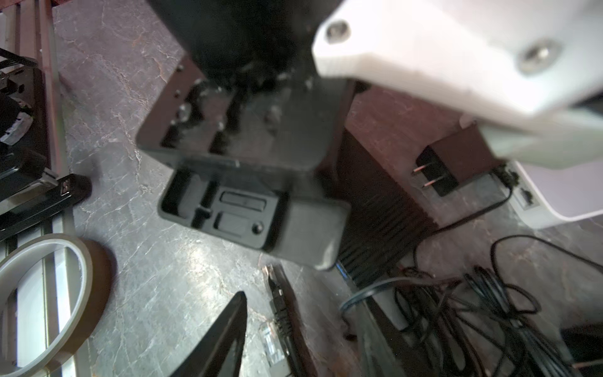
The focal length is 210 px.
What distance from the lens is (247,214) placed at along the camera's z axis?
2.80 inches

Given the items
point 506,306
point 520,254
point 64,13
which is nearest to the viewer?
point 506,306

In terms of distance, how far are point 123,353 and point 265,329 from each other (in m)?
0.10

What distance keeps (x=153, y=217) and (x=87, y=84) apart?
0.689ft

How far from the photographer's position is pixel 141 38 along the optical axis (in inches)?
11.39

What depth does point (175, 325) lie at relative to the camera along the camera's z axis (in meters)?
0.15

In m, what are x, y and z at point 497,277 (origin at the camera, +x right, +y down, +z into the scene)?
(0.125, 0.055, 0.132)

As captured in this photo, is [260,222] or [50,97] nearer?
[260,222]

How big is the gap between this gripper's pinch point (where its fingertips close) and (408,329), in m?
0.09

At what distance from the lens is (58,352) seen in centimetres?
13.8

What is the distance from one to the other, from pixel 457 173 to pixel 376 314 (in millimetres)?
121

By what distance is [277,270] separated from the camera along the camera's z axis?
159 millimetres

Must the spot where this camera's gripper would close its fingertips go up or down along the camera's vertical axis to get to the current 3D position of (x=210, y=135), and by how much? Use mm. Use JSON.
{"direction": "up", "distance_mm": 63}

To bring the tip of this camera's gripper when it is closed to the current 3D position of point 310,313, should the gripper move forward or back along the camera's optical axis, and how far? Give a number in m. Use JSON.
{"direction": "forward", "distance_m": 0.052}

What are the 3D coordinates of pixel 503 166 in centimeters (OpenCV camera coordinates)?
(15.5, -1.1, 15.9)

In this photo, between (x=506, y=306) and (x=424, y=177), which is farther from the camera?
(x=424, y=177)

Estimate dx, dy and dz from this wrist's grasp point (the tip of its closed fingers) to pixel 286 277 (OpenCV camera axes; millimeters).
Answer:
(-8, 15, 62)

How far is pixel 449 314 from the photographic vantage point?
132 mm

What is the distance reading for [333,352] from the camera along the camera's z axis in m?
0.14

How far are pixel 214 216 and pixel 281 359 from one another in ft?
0.35

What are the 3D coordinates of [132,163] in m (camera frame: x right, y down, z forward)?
(-0.163, -0.018, 0.209)

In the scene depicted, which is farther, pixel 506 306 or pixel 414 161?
pixel 414 161

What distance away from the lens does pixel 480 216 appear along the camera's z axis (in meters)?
0.16

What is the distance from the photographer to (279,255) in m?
0.07

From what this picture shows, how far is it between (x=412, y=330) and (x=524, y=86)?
13.9 centimetres

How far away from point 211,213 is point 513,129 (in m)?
0.09

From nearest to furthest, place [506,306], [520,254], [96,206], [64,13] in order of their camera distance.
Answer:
[506,306] < [520,254] < [96,206] < [64,13]
